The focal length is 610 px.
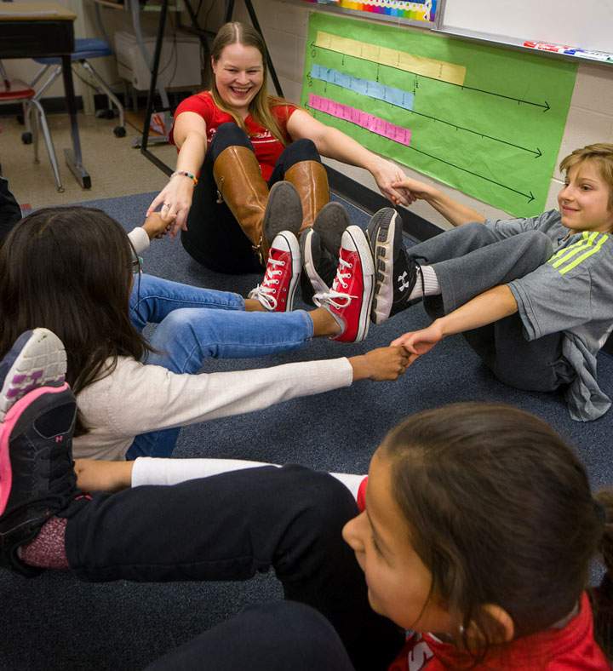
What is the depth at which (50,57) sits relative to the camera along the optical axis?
278 centimetres

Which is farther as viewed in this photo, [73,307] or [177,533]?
[73,307]

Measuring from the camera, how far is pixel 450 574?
549 mm

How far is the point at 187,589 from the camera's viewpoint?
3.65 feet

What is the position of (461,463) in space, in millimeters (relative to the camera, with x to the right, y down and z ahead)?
(139, 115, 549)

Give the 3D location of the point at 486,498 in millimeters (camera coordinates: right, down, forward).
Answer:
(156, 141, 530)

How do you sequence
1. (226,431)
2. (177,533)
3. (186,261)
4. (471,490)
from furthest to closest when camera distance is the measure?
(186,261) > (226,431) > (177,533) > (471,490)

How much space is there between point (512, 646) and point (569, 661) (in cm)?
5

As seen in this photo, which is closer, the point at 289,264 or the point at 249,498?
the point at 249,498

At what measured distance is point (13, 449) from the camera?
32.6 inches

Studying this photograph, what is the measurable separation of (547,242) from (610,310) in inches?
8.7

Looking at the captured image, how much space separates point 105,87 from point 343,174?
1828 millimetres

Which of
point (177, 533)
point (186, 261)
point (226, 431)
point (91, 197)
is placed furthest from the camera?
point (91, 197)

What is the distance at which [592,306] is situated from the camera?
1.43 meters

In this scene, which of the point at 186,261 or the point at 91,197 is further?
the point at 91,197

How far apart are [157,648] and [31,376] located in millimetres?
517

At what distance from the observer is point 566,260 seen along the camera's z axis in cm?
143

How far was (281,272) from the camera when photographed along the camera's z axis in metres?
1.58

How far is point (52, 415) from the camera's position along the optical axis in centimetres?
85

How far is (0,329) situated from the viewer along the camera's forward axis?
39.7 inches

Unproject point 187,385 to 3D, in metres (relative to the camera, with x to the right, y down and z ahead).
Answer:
(-0.21, 0.09, 1.06)

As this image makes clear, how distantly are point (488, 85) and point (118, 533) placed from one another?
193 cm

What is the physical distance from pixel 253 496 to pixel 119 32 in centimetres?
400
